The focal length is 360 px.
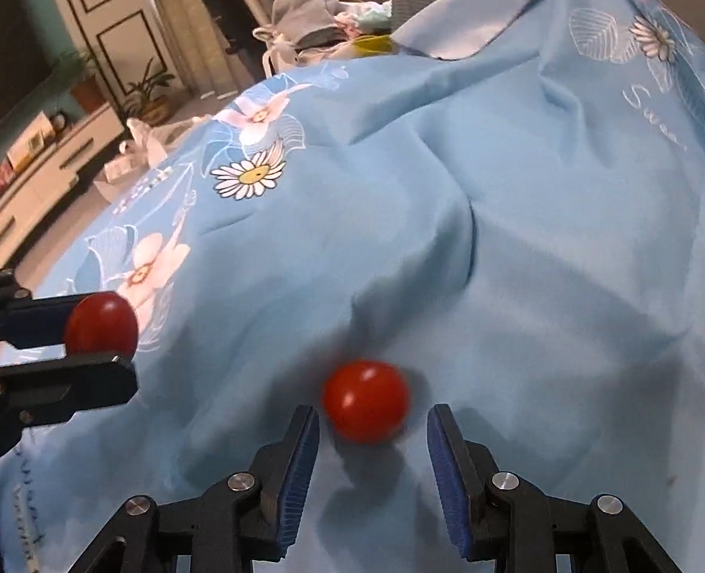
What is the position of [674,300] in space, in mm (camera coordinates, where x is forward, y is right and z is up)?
(103, 131, -2)

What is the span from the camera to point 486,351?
0.142 meters

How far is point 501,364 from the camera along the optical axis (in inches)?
5.37

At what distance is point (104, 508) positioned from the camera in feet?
0.399

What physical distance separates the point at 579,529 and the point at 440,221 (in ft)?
0.405

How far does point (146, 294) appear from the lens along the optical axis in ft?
0.671

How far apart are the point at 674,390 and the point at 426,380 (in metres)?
0.110

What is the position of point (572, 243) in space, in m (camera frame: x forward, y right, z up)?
(0.129, 0.091, 0.020)

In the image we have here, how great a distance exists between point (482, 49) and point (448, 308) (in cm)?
36.4

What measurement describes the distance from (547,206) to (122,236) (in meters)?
0.306

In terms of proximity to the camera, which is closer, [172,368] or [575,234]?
[575,234]

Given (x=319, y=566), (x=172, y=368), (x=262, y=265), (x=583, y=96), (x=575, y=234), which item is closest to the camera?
(x=319, y=566)

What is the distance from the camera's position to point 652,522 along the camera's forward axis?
78mm

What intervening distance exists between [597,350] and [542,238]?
0.053m

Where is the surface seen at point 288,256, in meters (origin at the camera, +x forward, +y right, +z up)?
(0.193, -0.035, 0.017)

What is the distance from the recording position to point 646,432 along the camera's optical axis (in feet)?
0.327

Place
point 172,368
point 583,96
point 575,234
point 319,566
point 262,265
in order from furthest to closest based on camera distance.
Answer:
point 583,96 > point 262,265 > point 172,368 > point 575,234 > point 319,566

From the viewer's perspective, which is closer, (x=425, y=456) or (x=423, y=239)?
(x=425, y=456)

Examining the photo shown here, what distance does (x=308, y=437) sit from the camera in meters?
0.100

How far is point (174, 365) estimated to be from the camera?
16.5 cm

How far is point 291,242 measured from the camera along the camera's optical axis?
20.0 centimetres

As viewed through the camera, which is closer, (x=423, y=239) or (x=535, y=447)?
(x=535, y=447)

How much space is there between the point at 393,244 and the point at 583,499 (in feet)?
0.426
